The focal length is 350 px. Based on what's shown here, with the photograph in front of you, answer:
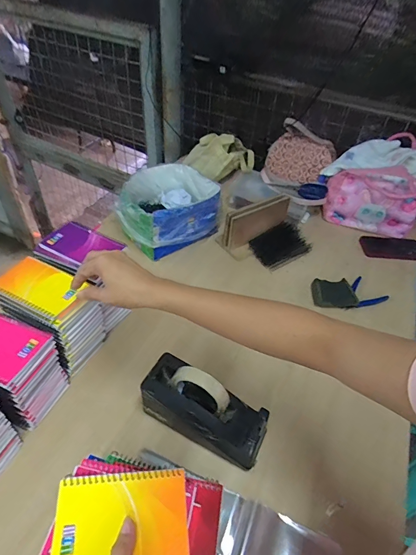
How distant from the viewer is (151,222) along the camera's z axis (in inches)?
31.82

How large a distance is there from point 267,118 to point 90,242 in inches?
32.42

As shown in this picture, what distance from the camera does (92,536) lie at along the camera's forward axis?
34.4cm

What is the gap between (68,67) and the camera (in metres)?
1.426

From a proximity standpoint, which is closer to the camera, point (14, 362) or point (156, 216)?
point (14, 362)

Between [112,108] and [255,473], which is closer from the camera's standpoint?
[255,473]

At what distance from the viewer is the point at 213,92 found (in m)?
1.226

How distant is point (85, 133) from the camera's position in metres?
1.619

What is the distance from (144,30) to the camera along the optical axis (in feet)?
3.546

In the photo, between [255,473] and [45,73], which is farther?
[45,73]

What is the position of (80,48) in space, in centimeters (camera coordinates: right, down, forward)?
(-48.2, -86.8, 132.2)

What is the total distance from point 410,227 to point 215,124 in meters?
0.769

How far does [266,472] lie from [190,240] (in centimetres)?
55.9

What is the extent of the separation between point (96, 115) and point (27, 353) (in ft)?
4.346

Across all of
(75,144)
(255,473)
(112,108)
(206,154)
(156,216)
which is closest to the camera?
(255,473)

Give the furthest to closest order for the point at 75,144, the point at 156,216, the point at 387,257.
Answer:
the point at 75,144 → the point at 387,257 → the point at 156,216

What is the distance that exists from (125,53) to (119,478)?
4.291 ft

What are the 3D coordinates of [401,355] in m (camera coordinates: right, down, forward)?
(0.189, 0.076, 0.339)

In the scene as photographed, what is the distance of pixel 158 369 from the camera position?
57.7cm

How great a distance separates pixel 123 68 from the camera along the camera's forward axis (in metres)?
1.257

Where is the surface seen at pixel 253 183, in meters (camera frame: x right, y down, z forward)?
(0.149, -0.313, 1.153)

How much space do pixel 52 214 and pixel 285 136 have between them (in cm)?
178.7

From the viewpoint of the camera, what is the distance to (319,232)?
1.061 metres
